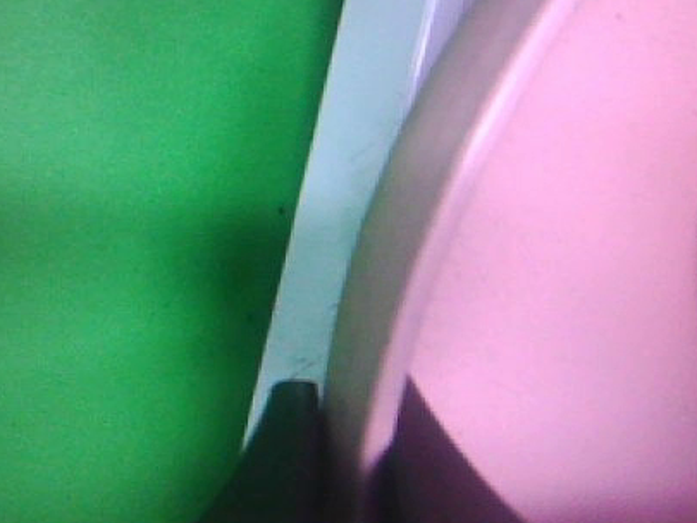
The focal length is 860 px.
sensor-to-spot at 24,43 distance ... 15.8 cm.
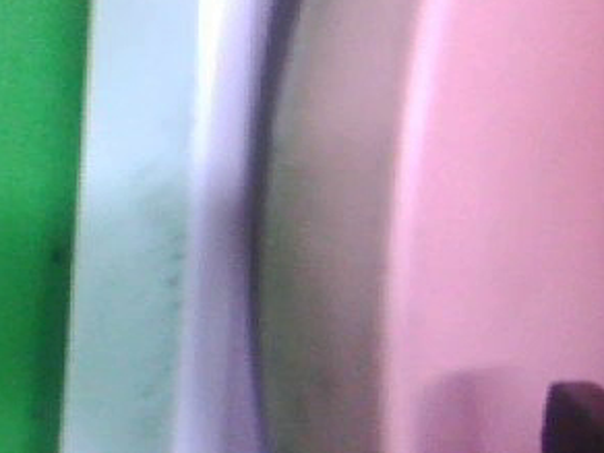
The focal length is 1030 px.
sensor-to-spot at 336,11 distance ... 10.0 cm.
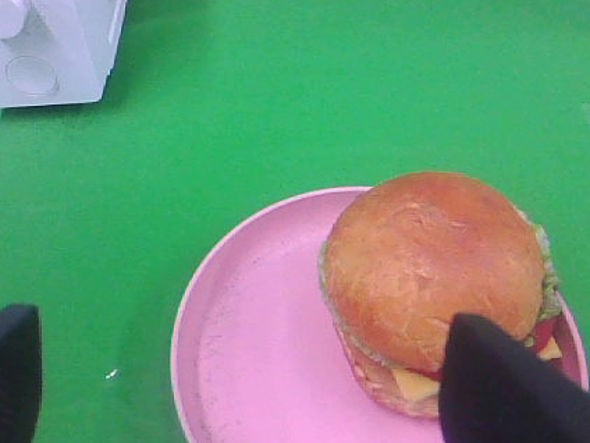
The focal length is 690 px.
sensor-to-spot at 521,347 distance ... 11.1 cm.
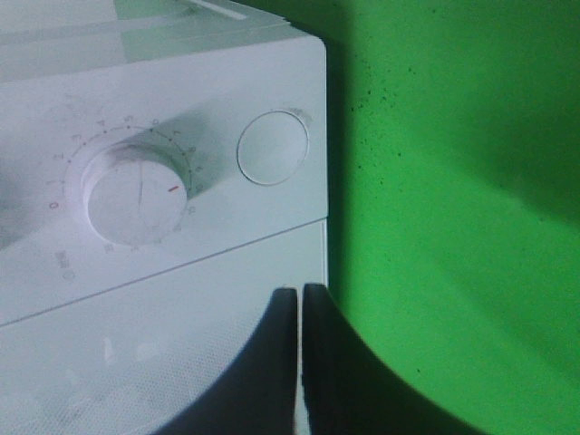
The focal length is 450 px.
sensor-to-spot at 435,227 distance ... 18.1 cm.
